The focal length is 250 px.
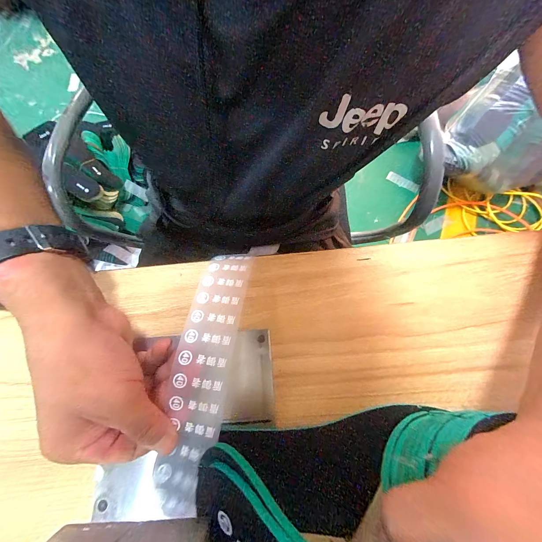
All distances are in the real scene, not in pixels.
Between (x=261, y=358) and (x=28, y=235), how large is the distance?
0.19 meters

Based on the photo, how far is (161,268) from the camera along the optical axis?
0.24m

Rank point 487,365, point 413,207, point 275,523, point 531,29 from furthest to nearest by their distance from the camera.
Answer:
point 413,207, point 487,365, point 531,29, point 275,523

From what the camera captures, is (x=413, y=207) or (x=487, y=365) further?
(x=413, y=207)

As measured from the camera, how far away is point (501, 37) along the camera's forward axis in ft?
0.53

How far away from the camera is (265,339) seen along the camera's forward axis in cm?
22.0

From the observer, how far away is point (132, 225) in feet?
3.20

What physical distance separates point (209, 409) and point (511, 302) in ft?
0.90

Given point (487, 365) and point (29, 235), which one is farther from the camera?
point (487, 365)

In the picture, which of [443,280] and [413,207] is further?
[413,207]

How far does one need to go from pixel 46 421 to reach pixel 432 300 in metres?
0.29

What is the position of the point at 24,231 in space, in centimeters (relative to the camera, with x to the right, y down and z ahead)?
(-16.1, -2.6, 16.2)

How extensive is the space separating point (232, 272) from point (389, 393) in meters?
0.17

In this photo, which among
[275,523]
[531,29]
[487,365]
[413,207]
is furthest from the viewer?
[413,207]

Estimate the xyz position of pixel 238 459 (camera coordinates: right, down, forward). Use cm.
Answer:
(-1.7, 9.6, 12.6)

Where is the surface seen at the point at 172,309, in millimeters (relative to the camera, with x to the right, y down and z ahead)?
(-92, 35, 229)

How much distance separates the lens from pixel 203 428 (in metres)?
0.18

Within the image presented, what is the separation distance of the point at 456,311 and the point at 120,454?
11.25 inches

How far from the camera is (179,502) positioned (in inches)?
6.66

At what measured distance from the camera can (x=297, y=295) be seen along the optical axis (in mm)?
230

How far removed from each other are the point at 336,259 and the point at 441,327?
109 millimetres

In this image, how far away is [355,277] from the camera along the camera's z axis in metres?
0.23

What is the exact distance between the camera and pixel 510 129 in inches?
32.38
